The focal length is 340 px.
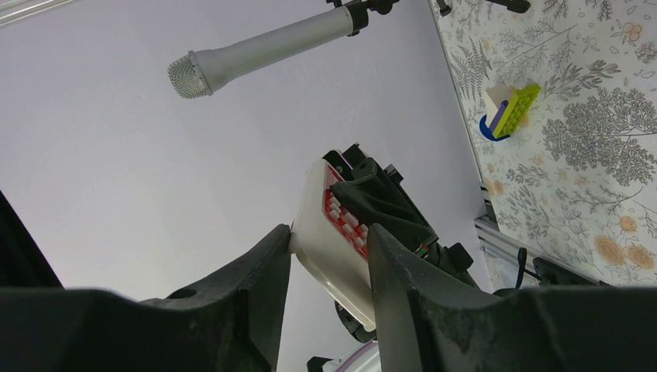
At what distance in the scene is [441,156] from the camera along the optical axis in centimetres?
74.9

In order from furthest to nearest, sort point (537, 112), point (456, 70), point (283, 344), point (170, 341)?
point (283, 344)
point (456, 70)
point (537, 112)
point (170, 341)

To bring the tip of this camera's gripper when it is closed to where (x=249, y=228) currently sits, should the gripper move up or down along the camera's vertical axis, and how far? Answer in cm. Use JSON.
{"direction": "down", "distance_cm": 6.6}

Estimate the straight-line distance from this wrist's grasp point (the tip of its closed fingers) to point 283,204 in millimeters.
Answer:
591

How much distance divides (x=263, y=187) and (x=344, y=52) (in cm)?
33.1

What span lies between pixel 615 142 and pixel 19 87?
3.110 ft

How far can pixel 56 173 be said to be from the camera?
670 mm

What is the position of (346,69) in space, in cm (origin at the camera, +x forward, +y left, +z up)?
(69.7, -3.1, 25.1)

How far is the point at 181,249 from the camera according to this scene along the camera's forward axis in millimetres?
723

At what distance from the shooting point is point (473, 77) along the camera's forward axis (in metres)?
0.56

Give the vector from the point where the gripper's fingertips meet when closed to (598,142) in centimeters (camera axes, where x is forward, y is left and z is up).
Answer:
(21.7, -29.6, 7.1)

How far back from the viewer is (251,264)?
0.316ft

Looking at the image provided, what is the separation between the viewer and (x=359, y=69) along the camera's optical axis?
700mm

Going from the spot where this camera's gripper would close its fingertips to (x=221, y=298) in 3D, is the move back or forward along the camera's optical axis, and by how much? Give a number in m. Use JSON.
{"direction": "back", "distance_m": 0.081}

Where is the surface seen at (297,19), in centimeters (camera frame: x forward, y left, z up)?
(67.2, 7.0, 34.3)

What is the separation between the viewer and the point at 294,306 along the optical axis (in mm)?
773

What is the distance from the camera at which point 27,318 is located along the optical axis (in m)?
0.03

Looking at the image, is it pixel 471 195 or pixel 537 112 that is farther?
pixel 471 195

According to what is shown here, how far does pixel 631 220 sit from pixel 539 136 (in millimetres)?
148

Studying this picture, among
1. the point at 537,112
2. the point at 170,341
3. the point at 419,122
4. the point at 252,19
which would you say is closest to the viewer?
the point at 170,341

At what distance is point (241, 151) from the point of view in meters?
0.70

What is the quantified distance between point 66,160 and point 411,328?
0.82 meters

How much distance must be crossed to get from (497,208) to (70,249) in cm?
88.0

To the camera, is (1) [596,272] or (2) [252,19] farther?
(2) [252,19]

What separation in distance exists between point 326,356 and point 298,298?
16.7 centimetres

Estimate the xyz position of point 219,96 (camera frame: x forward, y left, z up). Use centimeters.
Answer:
(68.0, 22.8, 19.0)
